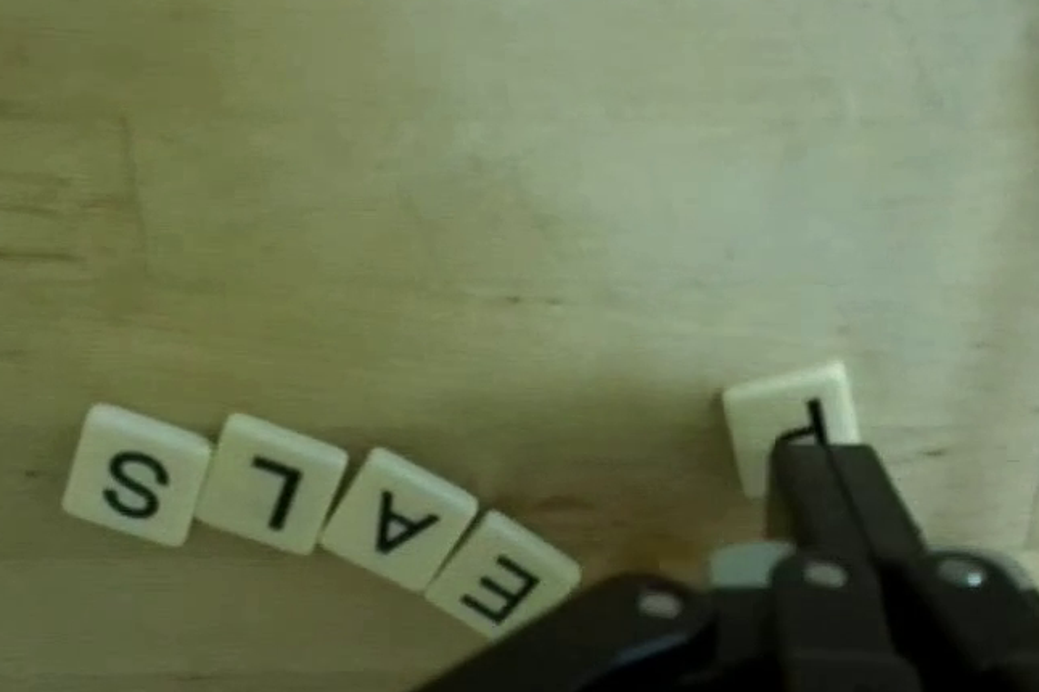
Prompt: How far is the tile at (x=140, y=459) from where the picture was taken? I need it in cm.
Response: about 17.7 cm

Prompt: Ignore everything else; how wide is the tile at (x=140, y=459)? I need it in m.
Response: about 0.019 m

